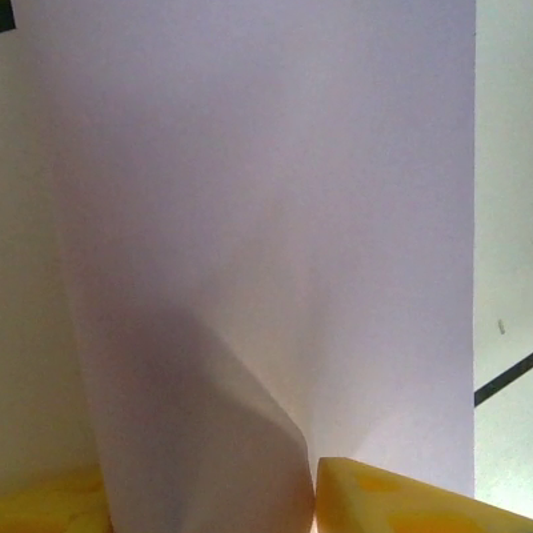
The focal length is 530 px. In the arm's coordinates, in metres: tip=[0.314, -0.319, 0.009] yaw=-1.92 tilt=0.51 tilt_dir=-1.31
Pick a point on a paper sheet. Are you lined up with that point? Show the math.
Paper sheet: at (261, 127)
Going straight down, the gripper lands at: (226, 481)
Error right in the picture ≈ 0.004 m
Error up in the picture ≈ 0.061 m
Picture right, in the arm's axes = (cos(yaw), sin(yaw)) = (cos(-1.92), sin(-1.92)) = (-0.342, -0.940)
Picture up, in the arm's axes = (-sin(yaw), cos(yaw)) = (0.940, -0.342)
Move = error right × picture right + error up × picture up = 0.004 × (-0.342, -0.940) + 0.061 × (0.940, -0.342) = (0.056, -0.025) m
New position = tip + move = (0.314, -0.319) + (0.056, -0.025) = (0.370, -0.344) m
Length of the move = √(0.056² + (-0.025)²) = 0.061 m
Lined up (within 0.02 m)? 0.061 ≥ 0.02, so no
